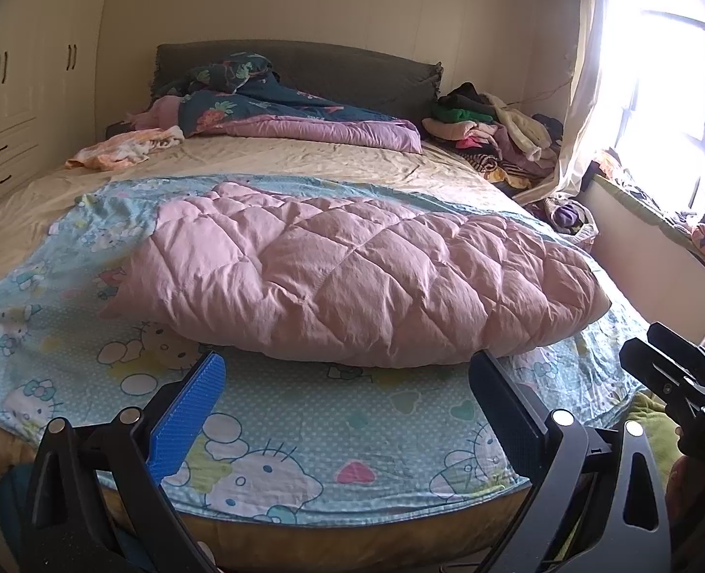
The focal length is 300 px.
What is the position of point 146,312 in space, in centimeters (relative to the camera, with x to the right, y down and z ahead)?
(-16.2, 2.2, 19.6)

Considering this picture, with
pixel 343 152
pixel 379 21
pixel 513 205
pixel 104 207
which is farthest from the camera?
pixel 379 21

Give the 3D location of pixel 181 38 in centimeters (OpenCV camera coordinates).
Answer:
(-131.8, -189.3, 141.7)

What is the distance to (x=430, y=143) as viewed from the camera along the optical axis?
1815 mm

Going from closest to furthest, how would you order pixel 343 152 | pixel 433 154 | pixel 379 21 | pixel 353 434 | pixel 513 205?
pixel 353 434
pixel 513 205
pixel 343 152
pixel 433 154
pixel 379 21

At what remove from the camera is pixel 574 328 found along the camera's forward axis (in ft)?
0.960

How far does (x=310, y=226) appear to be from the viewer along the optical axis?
0.302 meters

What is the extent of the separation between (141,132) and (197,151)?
0.327 meters

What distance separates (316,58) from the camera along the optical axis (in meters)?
1.654

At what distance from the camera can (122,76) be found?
144.7 cm

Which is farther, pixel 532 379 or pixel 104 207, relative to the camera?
pixel 104 207

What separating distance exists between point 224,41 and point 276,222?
88.13 inches

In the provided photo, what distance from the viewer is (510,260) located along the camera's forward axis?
0.340 m

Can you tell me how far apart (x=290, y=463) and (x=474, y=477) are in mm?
167

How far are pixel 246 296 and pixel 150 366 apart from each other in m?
0.137

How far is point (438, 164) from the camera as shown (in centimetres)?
127.9

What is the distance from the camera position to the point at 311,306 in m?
0.234

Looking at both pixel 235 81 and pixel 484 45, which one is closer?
pixel 235 81

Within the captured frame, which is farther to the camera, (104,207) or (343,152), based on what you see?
(343,152)

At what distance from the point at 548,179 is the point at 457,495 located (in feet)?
6.663

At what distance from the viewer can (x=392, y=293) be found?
255mm

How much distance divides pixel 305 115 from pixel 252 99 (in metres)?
0.312

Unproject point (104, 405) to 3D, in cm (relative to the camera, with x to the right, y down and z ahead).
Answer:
(-22.3, 11.2, 18.7)
